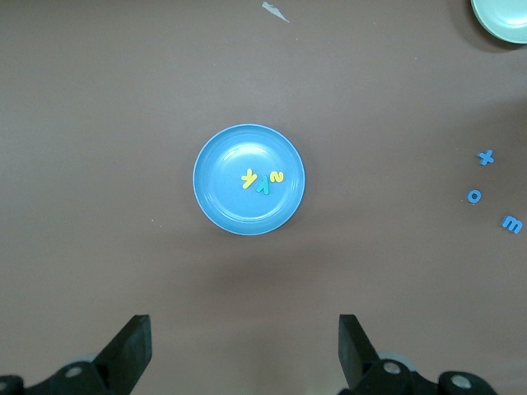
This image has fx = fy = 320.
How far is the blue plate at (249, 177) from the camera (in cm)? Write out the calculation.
True span ≈ 19.8 cm
Opposite edges: (193, 179), (304, 179)
Apparent span = 304 - 193 = 111 px
Depth = focal length × true span / apparent span = 320 × 19.8 / 111 = 57.1 cm
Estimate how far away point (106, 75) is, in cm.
55.5
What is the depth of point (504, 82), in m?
0.575
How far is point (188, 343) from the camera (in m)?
0.637
